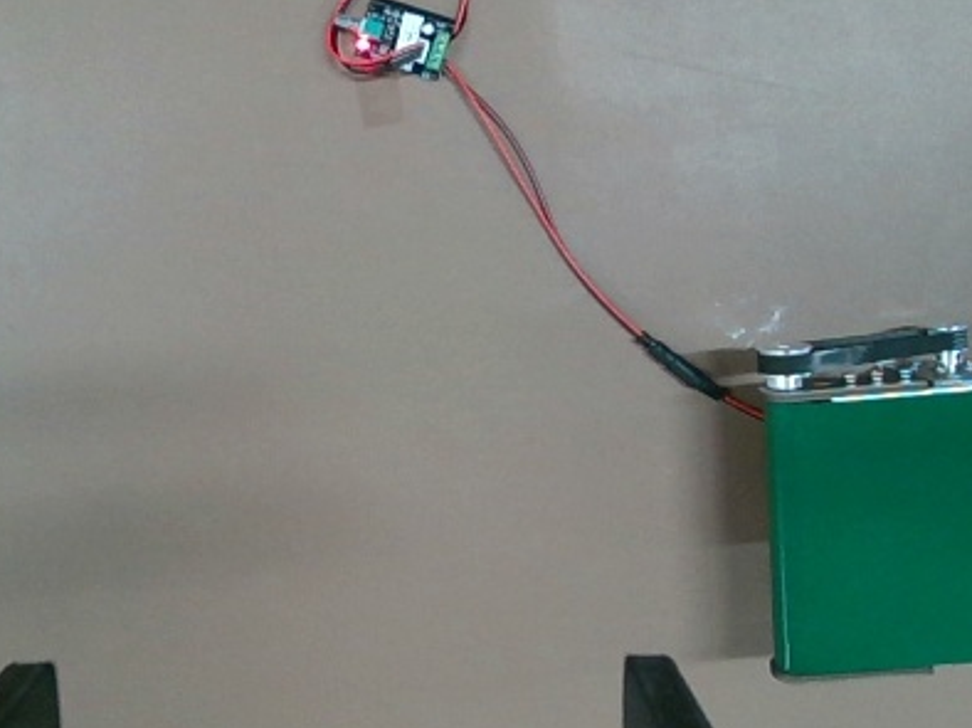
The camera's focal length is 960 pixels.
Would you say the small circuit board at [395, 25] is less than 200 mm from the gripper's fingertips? No.
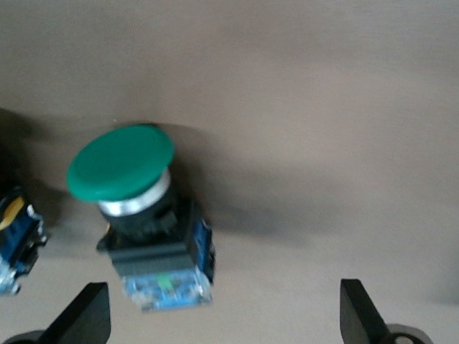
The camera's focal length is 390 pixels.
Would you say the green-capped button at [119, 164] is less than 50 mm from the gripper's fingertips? No.
